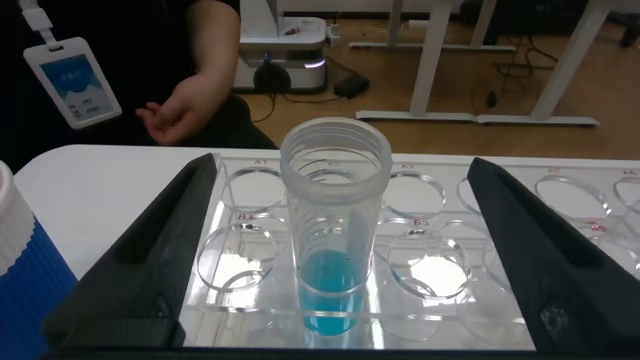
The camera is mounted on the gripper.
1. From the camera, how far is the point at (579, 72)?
200.9 cm
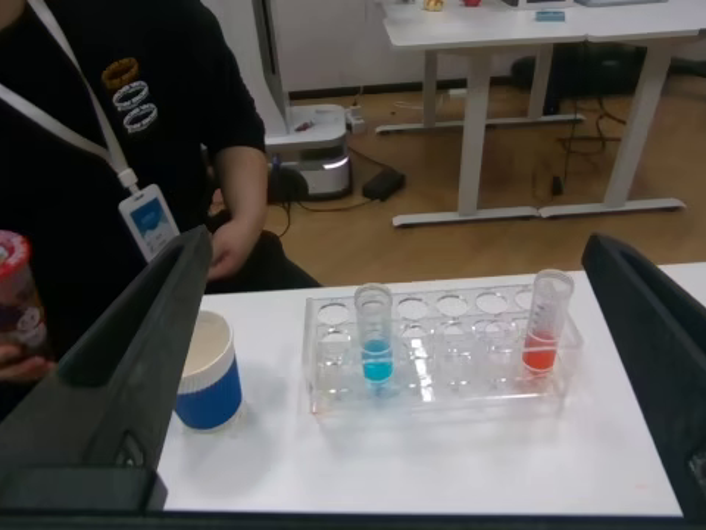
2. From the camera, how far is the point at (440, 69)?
323.0 cm
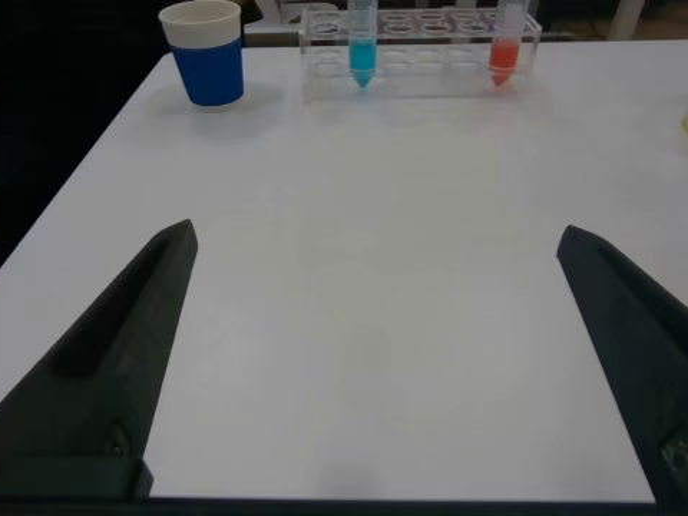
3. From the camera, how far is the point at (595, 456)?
22.2 cm
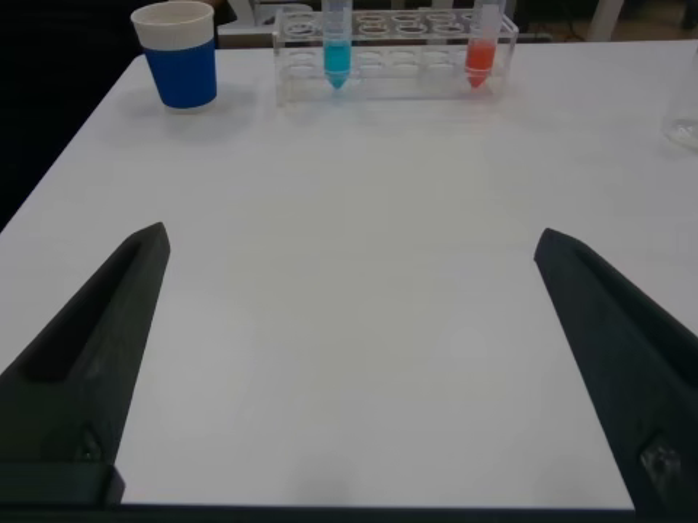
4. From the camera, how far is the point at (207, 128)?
45.3 cm
